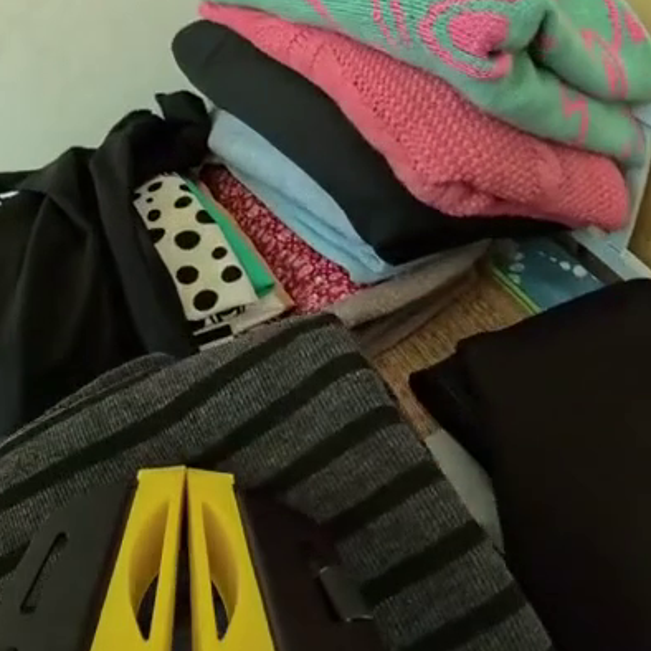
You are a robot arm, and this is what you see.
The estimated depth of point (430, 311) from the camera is 31.1 cm.
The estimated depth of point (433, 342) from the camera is 29.6 cm.
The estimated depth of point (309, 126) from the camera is 26.4 cm.
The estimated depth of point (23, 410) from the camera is 16.9 cm.
